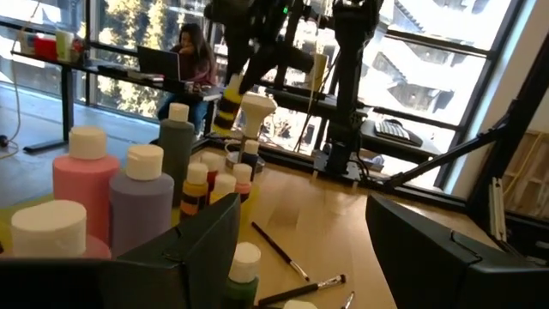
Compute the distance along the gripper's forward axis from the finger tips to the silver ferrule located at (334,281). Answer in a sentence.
Ignoring sideways offset, the silver ferrule located at (334,281) is ahead of the fingertips along the gripper's pointing direction by 19.0 cm.

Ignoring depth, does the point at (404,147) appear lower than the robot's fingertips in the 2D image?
No.

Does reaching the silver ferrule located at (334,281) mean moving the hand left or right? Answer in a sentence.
Horizontally, the silver ferrule located at (334,281) is offset from the gripper to the right.

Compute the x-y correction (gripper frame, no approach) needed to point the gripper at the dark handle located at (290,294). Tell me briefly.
Move 0.5 cm to the right and 20.8 cm down.

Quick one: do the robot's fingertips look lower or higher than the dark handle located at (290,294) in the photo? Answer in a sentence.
In the photo, the robot's fingertips appear higher than the dark handle located at (290,294).

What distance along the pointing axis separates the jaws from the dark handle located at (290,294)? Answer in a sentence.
Along where the gripper points, the separation between its tips and the dark handle located at (290,294) is 15.4 cm.

